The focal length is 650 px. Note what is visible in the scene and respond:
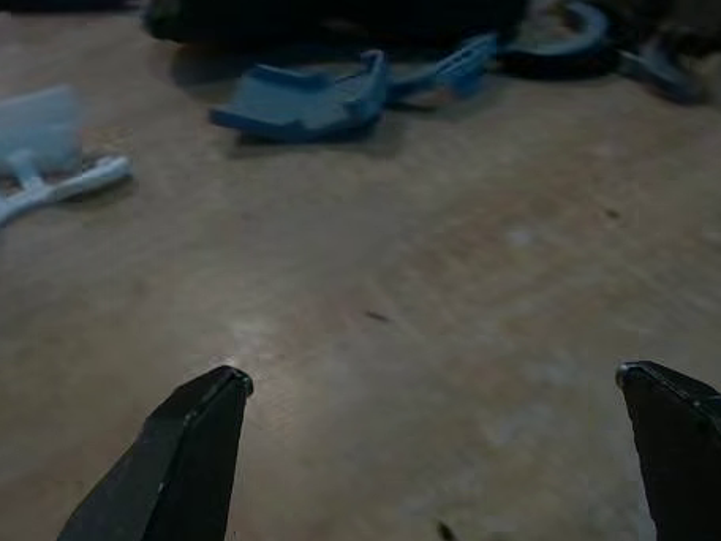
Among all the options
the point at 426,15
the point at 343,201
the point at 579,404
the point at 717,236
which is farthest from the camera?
the point at 426,15

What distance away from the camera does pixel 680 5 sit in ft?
0.959

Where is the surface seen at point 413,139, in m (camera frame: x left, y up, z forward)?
(-0.023, 0.056, 0.278)

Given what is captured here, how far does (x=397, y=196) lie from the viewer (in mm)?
247

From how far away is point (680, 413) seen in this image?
0.282ft

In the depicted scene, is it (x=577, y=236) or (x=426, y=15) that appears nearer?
(x=577, y=236)

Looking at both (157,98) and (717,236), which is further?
(157,98)

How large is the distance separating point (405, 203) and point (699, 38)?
161mm

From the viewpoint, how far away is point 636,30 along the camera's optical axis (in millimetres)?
308

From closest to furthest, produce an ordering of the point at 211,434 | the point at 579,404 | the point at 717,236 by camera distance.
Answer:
the point at 211,434
the point at 579,404
the point at 717,236

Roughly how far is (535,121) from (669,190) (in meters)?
0.070

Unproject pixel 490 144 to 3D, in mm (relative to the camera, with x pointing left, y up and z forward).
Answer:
(-54, 52, 265)

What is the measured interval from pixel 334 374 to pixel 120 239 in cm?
11.9

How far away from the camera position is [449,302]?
0.200m

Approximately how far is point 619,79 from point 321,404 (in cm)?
21.2

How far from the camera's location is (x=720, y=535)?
0.074 meters

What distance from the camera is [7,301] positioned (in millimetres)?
239

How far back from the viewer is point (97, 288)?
0.775 ft

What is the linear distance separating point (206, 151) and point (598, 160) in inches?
6.75

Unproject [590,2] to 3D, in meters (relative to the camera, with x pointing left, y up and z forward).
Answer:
(-0.119, 0.138, 0.332)

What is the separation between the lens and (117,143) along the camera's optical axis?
0.317 meters

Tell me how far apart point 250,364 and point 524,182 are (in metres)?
0.122

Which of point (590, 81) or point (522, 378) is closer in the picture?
point (522, 378)
